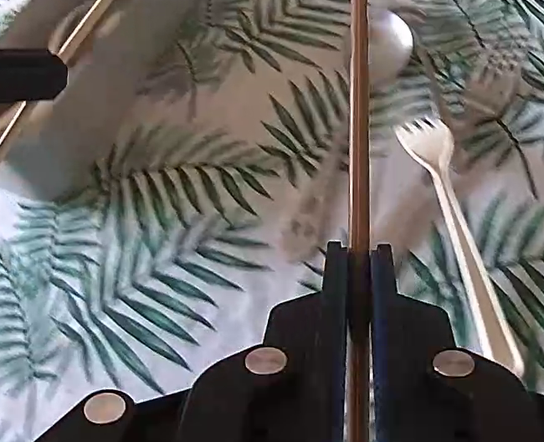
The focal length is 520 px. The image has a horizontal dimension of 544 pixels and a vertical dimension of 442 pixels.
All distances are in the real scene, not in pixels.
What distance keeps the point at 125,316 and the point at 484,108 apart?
0.734ft

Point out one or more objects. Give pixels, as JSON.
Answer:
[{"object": "brown chopstick", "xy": [359, 87]}]

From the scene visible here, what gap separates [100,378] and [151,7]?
239 millimetres

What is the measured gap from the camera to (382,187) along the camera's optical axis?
0.258 m

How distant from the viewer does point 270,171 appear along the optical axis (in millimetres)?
281

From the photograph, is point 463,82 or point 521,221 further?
point 463,82

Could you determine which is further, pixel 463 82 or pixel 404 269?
pixel 463 82

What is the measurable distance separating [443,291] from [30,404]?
22.3 centimetres

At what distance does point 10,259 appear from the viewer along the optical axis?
0.300m

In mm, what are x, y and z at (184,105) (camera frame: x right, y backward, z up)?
(-57, -324, 73)

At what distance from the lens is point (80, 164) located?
30.8 cm

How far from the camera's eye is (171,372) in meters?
0.240

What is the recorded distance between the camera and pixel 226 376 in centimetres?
8.1

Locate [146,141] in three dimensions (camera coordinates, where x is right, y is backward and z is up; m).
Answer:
(-0.080, -0.318, 0.048)

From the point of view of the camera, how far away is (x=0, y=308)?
11.19 inches

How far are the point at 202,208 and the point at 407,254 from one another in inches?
4.42

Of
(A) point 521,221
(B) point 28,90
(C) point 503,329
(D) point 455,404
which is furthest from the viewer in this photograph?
(A) point 521,221

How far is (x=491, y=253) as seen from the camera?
22.5 centimetres
